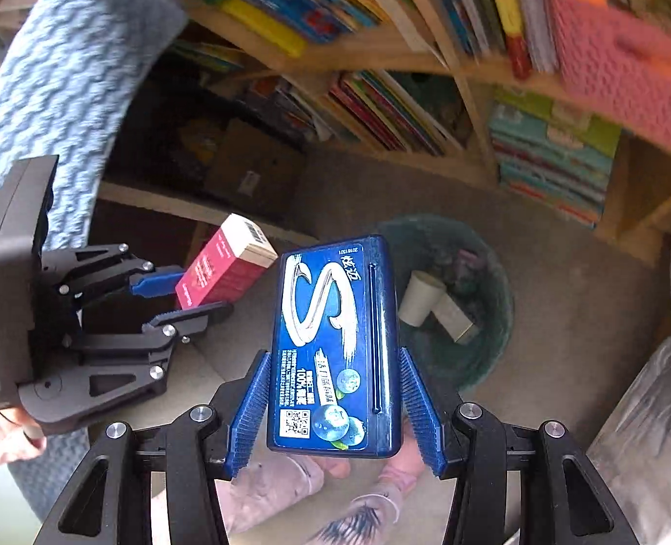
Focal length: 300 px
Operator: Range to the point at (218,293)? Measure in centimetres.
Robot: around 17.0 centimetres
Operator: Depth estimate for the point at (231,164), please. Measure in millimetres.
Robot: around 645 millimetres
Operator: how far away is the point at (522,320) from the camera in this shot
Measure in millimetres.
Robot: around 491 millimetres
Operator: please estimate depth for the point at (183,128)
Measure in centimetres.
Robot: around 58.6 centimetres
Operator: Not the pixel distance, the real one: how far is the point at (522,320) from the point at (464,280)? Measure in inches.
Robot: around 6.4 inches
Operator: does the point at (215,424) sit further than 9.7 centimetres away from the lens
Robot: nope
